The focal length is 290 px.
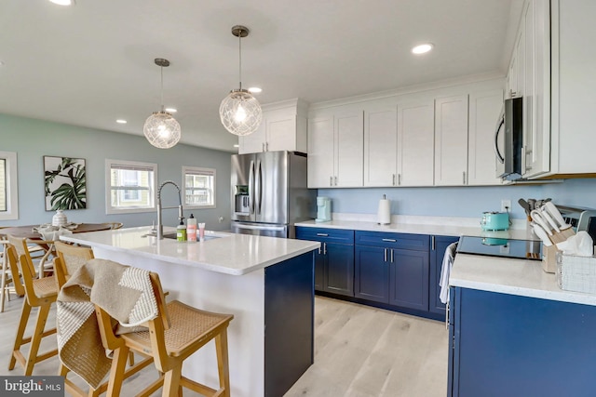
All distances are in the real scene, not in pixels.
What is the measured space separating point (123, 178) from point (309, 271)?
202 inches

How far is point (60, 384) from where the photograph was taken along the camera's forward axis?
1.68m

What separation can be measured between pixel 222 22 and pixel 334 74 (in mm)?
1266

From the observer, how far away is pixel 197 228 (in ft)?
8.25

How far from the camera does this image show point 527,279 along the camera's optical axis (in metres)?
1.29

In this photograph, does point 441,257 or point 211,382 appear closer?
point 211,382

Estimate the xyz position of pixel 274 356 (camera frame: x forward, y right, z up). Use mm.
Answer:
(1689, -141, -938)

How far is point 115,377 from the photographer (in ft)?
4.36

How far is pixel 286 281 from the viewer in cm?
175

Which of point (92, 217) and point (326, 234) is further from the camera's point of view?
point (92, 217)

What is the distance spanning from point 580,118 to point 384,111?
7.96ft

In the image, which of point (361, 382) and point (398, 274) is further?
point (398, 274)

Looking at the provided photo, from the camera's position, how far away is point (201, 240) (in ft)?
7.18

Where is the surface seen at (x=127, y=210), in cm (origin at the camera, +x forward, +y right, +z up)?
(555, -333, -24)

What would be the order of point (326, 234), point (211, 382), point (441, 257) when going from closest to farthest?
1. point (211, 382)
2. point (441, 257)
3. point (326, 234)

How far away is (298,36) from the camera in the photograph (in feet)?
7.13

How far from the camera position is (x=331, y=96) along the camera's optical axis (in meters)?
3.53

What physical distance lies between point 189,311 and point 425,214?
9.41 feet

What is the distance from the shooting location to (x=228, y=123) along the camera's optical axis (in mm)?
2172

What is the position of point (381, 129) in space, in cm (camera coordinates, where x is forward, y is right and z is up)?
(343, 100, 83)

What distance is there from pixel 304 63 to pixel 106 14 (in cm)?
153

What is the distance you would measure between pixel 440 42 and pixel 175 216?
5.98m

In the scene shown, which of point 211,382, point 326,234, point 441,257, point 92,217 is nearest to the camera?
point 211,382
